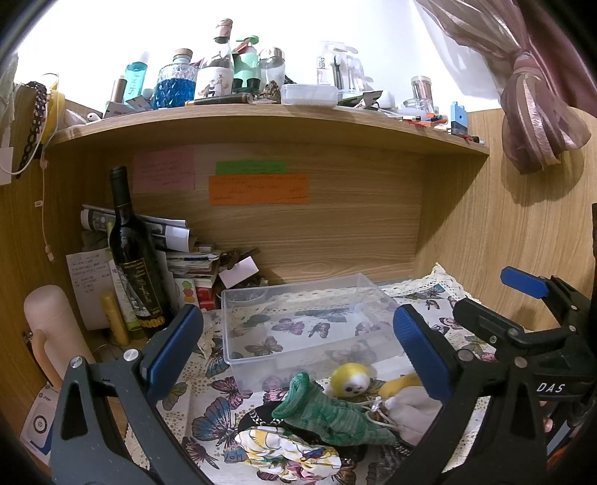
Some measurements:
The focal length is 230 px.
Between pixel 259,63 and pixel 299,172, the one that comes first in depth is pixel 259,63.
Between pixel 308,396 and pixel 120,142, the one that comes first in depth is pixel 308,396.
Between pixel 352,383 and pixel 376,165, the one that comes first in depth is pixel 352,383.
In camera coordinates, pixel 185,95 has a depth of 22.8 cm.
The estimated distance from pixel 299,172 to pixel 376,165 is 18.8 cm.
